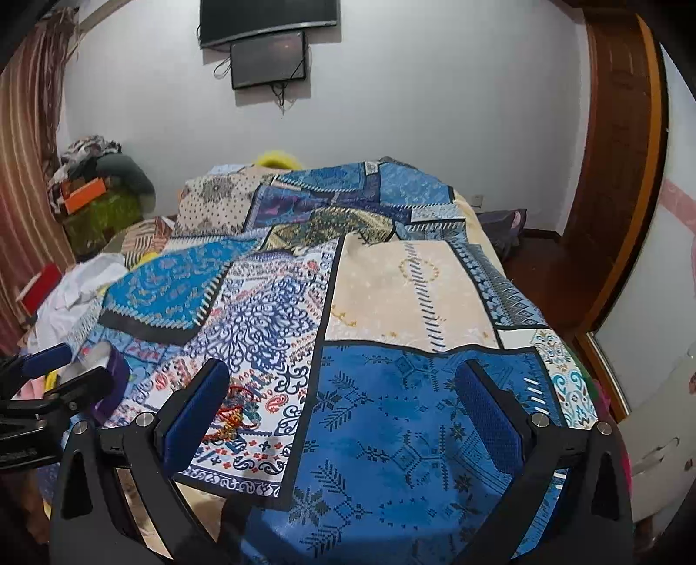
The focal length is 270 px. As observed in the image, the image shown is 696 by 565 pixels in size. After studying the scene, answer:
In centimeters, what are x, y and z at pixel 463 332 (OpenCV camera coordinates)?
(11.6, 4.2, 23.0)

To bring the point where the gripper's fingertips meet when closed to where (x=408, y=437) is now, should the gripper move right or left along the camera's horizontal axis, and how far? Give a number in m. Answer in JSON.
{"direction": "right", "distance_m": 0.042}

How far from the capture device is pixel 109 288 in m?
0.329

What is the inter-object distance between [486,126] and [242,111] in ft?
4.577

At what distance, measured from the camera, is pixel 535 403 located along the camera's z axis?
0.519 ft

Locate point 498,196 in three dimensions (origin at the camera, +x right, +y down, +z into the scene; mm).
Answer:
(1058, -605, 1487)

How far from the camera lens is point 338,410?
0.510ft

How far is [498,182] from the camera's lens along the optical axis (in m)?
1.422

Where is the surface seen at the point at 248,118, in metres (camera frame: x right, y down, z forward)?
(-0.498, -0.932, 1.211)

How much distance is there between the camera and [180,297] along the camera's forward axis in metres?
0.324

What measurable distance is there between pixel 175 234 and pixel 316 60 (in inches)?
45.35

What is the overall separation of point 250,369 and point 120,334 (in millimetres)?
232

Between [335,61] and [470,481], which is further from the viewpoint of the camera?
[335,61]

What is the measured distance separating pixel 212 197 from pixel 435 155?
1269mm

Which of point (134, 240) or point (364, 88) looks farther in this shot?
point (364, 88)

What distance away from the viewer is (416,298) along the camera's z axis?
0.290 metres

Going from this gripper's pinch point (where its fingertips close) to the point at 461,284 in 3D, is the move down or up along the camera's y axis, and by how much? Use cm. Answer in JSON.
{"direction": "up", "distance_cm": 4.0}

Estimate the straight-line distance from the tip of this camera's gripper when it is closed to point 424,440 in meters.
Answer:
0.080

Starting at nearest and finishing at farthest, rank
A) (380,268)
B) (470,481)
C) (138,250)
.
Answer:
1. (470,481)
2. (380,268)
3. (138,250)

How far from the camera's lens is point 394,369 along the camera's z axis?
190mm

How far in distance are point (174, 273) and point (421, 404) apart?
383mm

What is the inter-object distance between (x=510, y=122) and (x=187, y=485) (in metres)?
1.900

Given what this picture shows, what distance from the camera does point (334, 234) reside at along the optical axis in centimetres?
48.6

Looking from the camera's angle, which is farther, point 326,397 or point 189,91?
point 189,91

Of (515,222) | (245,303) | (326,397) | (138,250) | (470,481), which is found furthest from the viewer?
(515,222)

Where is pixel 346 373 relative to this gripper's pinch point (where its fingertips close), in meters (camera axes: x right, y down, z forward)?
(0.005, 0.026, 0.058)

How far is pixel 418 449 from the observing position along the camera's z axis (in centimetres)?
13.8
